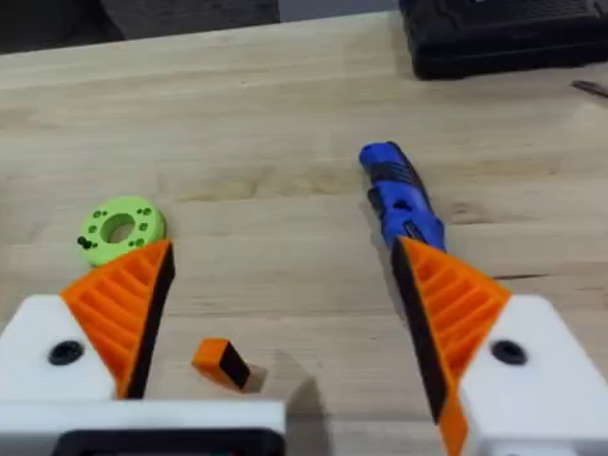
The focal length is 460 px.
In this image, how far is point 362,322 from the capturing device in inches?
16.65

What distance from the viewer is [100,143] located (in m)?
0.58

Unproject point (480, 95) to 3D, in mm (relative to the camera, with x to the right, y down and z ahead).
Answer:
(207, -156, 556)

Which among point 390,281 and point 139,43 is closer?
point 390,281

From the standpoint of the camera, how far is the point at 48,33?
119.5cm

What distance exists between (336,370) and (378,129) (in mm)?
283

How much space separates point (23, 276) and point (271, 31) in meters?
0.46

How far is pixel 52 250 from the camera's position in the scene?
49.9 centimetres

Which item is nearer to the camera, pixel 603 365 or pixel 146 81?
pixel 603 365

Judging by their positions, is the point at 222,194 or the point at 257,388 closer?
the point at 257,388

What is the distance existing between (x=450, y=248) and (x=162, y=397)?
298mm

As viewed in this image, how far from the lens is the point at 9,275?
486 mm

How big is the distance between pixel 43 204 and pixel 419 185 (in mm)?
431

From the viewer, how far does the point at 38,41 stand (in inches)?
46.57

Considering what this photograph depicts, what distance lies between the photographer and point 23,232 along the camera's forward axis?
0.52 meters

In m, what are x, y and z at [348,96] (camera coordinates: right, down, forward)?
(0.055, -0.163, 0.578)

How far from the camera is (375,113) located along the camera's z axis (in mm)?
559

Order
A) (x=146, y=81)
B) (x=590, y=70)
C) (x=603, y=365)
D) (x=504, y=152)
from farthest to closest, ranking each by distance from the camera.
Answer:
(x=146, y=81), (x=590, y=70), (x=504, y=152), (x=603, y=365)

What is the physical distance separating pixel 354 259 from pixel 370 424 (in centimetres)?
15.1

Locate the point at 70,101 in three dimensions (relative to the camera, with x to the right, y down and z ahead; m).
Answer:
(-0.331, -0.179, 0.634)

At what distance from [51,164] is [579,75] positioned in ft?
2.13

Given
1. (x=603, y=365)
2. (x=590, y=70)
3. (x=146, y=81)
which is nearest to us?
(x=603, y=365)

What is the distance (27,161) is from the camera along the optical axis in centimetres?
57.8
